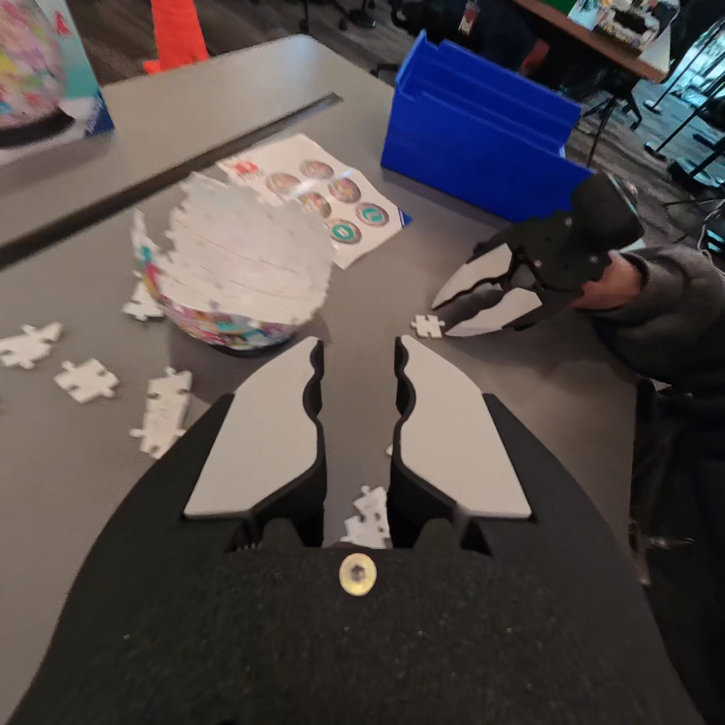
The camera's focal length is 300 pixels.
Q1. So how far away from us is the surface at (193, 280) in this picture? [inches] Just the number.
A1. 9.9

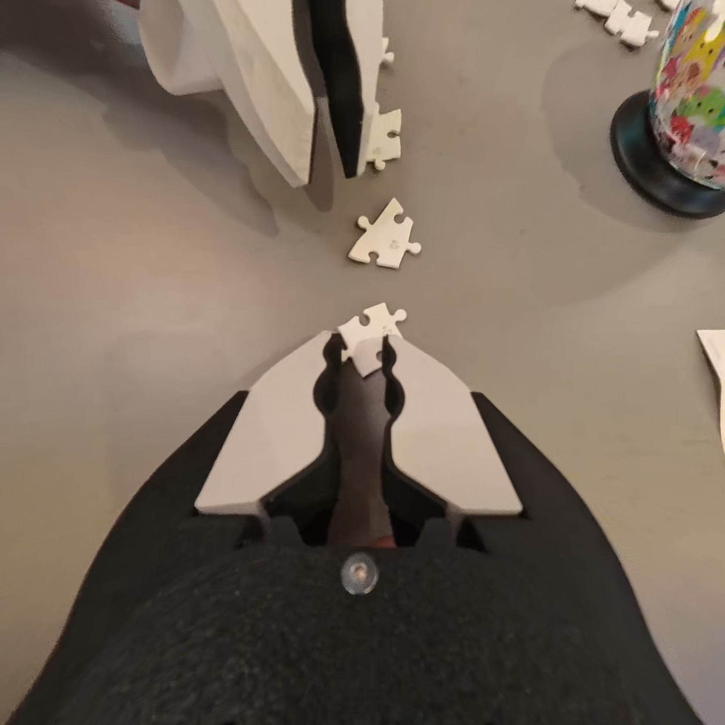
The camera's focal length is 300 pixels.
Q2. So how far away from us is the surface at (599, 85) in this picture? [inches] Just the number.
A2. 7.6

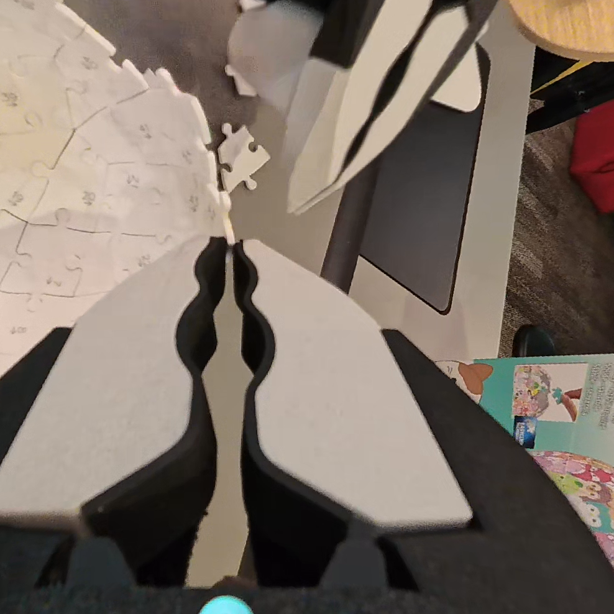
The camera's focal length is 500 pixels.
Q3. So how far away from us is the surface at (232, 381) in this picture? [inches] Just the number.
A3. 9.6

